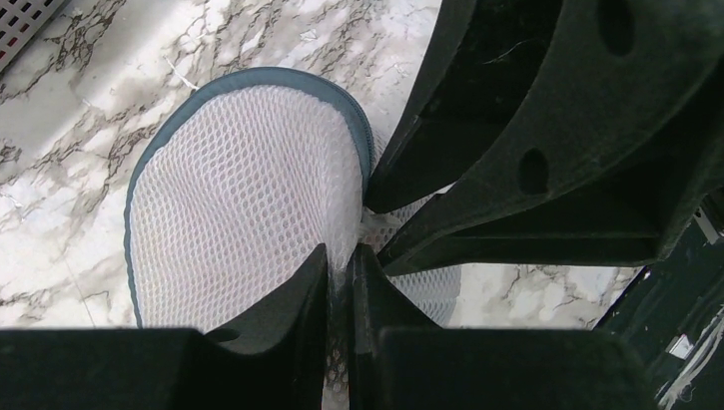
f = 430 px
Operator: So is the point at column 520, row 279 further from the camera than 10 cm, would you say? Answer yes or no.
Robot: yes
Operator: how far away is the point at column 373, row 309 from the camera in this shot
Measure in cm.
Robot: roughly 8.8 cm
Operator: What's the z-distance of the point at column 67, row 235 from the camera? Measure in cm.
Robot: roughly 26.4 cm
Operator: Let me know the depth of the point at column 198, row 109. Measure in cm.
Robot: roughly 18.8 cm
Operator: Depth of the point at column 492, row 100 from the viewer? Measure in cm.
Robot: roughly 11.1 cm
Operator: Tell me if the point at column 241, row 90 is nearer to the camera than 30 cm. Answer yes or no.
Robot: yes
